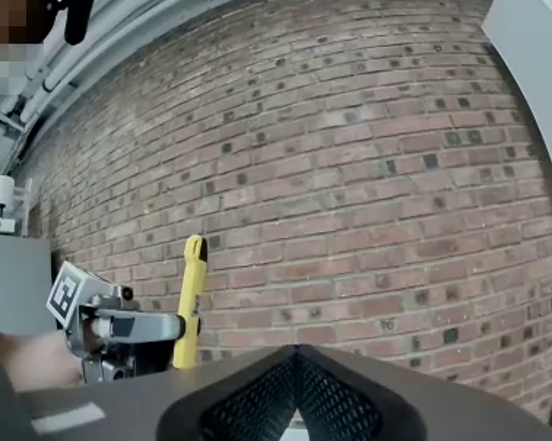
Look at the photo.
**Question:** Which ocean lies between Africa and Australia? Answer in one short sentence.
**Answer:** The Indian Ocean lies between Africa and Australia.

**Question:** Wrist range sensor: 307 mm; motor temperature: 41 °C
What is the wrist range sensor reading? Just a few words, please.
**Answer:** 307 mm

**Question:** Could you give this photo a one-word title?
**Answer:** Robotics

**Question:** how far between the spot at pixel column 241, row 251 and the knife at column 190, row 300
Use centimeters. Number only.
**Answer:** 41.3

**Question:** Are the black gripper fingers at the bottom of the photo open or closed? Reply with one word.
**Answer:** Closed

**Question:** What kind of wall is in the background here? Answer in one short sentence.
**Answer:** The background is a brick wall.

